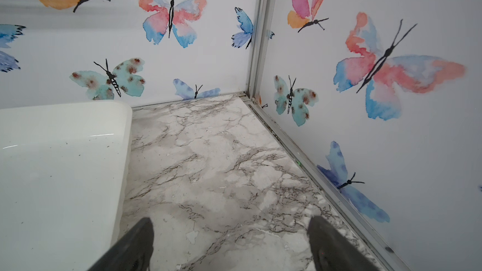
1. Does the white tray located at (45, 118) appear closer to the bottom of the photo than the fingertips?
No.
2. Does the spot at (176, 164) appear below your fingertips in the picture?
No.
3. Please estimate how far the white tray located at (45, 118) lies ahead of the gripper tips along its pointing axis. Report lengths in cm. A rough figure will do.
Along the gripper's pointing direction, the white tray located at (45, 118) lies ahead of the fingertips by 23 cm.
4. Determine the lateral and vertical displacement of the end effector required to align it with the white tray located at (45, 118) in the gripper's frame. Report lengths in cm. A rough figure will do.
To line the gripper up with the white tray located at (45, 118) in its own frame, it should move 32 cm left and 5 cm down.
